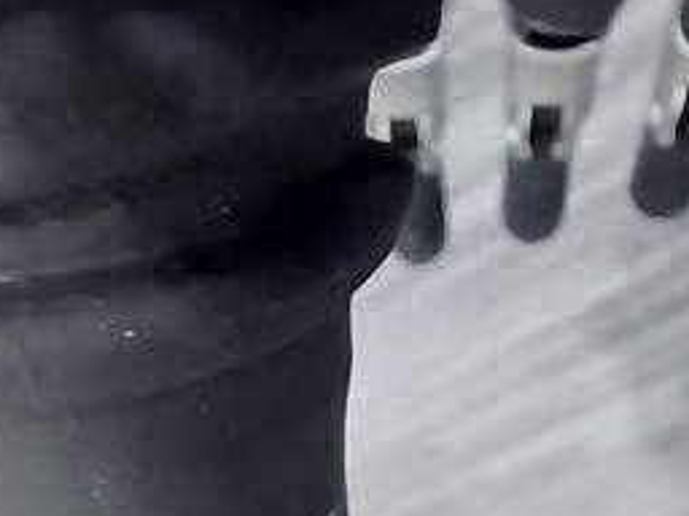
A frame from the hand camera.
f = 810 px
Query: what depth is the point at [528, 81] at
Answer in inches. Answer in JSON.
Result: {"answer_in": 6.0}
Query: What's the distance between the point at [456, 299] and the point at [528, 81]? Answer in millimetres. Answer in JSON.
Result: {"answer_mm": 476}
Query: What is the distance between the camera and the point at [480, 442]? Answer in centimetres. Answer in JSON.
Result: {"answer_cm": 60.9}
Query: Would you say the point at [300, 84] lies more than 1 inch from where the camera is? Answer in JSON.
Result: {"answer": true}
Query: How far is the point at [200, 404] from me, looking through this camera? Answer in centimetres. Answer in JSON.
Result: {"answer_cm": 5.6}
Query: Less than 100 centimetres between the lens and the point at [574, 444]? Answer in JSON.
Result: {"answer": true}
